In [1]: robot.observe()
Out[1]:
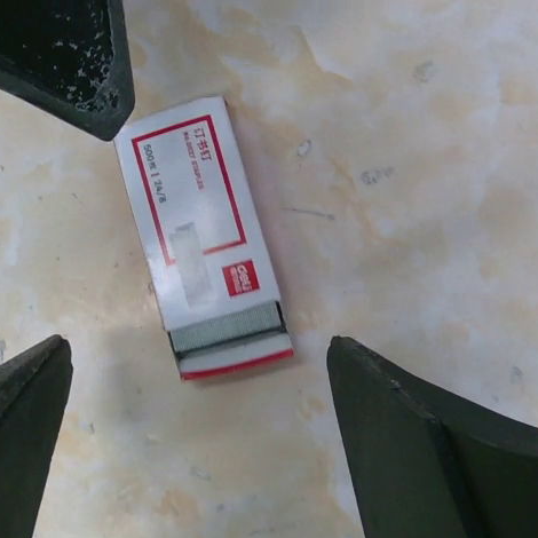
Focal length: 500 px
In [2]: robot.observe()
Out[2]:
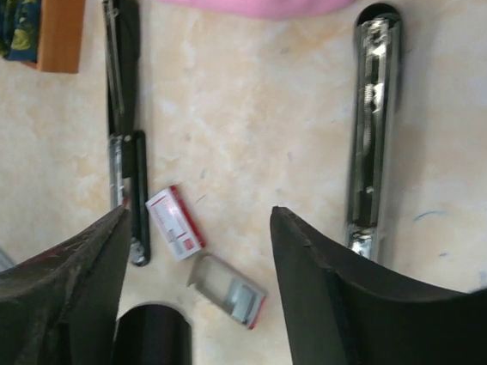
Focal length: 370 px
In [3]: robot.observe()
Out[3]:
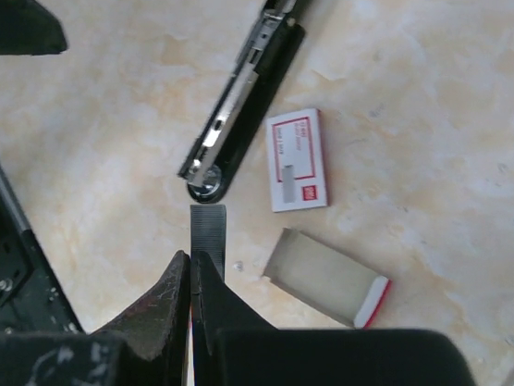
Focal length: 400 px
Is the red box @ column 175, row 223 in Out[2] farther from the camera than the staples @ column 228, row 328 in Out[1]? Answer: yes
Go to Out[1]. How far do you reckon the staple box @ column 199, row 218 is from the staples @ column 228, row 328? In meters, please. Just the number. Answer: 0.036
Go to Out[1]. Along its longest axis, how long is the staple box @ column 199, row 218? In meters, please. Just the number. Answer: 0.086
